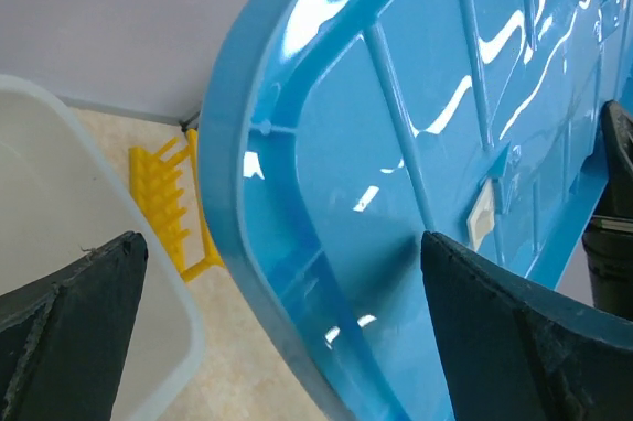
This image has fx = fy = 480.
Of the left or right border of the picture, which does the blue lid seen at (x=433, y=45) sit nearer to? Right.
Should someone who says the blue lid appears right of the gripper in the wrist camera view be corrected? No.
